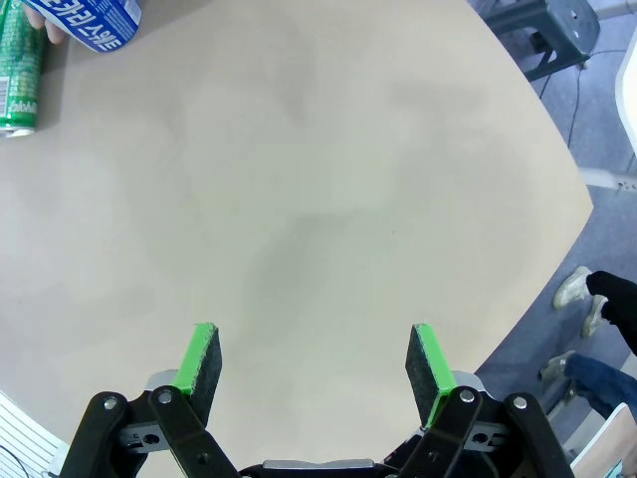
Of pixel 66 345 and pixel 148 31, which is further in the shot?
pixel 66 345

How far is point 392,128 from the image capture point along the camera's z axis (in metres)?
0.27

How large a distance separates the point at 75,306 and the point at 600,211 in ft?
6.83

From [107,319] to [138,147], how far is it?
142 millimetres

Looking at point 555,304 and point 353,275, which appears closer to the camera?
point 353,275

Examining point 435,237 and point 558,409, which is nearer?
point 435,237

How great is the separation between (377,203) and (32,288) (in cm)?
30.7

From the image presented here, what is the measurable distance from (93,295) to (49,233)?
0.209 ft

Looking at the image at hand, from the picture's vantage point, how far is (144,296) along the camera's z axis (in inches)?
10.32

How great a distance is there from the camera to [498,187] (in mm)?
307

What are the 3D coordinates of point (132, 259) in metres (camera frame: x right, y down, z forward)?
(-0.146, 0.010, 0.254)

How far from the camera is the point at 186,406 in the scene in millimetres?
83

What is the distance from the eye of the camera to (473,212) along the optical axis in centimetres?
30.7

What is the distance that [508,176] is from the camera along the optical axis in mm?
307

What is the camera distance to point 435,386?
0.10 metres

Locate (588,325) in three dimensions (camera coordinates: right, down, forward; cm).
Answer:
(148.2, 43.6, 155.1)

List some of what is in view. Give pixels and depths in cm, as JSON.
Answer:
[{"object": "stool", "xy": [552, 29], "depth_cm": 79.7}]

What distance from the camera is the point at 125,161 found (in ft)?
0.78
